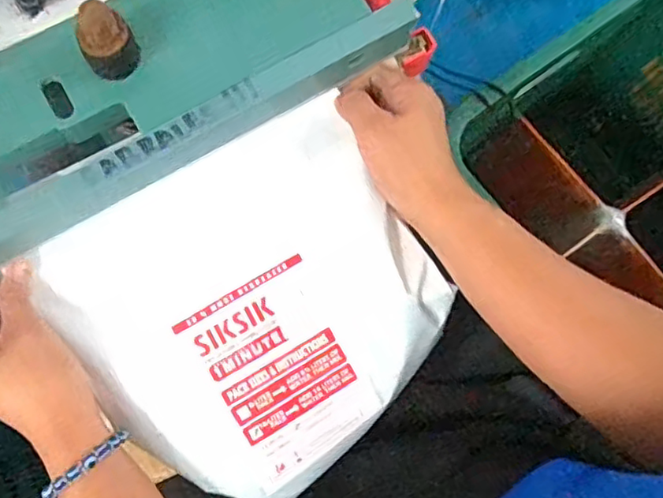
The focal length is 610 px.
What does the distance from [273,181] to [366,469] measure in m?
0.219

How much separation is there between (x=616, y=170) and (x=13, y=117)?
791 mm

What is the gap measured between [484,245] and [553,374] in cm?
8.8

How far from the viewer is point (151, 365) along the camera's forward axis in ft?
1.242

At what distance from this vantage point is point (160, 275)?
0.393 meters

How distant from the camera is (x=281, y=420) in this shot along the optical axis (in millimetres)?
387

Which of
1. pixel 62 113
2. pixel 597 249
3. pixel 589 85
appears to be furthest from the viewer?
pixel 589 85

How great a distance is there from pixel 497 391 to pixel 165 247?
25.7 centimetres

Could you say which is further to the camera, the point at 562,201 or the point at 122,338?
the point at 562,201

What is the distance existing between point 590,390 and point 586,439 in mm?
64

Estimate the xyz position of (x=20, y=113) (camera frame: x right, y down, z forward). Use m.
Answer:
(-0.188, -0.082, 0.350)

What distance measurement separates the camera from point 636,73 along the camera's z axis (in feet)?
2.601

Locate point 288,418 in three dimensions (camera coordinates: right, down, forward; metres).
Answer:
(-0.028, 0.109, 0.389)

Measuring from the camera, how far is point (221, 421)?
38.0 cm

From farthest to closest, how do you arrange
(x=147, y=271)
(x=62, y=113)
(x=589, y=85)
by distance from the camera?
(x=589, y=85)
(x=147, y=271)
(x=62, y=113)

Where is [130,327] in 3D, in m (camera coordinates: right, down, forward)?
(-0.130, 0.051, 0.381)

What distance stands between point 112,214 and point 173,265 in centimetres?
5.5

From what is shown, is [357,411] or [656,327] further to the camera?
[357,411]

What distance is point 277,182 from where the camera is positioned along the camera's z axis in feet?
1.348

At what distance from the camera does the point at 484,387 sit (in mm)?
453

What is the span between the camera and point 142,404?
37.7cm

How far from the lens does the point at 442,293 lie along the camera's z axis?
1.364 ft

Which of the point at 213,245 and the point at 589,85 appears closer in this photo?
the point at 213,245
